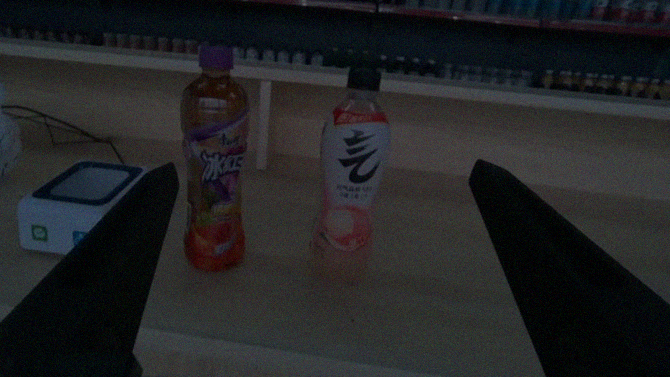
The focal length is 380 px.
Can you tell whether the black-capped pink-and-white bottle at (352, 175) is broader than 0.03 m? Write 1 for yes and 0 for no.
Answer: 1
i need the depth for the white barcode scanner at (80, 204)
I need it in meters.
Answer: 0.378
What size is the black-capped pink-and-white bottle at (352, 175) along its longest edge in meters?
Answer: 0.204
